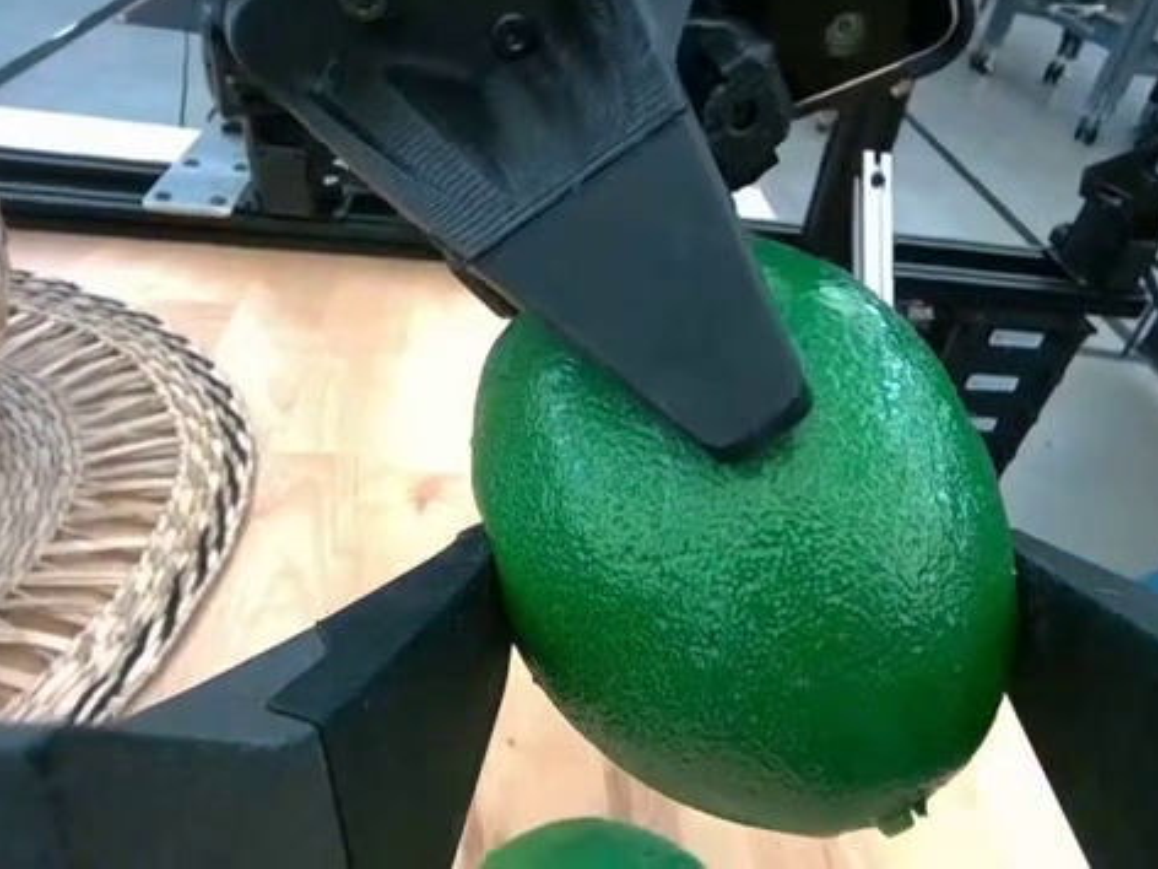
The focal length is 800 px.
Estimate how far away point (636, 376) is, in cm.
8.2
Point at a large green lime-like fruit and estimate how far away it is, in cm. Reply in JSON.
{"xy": [764, 602], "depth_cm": 8.1}
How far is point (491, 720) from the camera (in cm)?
9.8
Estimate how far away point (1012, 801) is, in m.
0.291
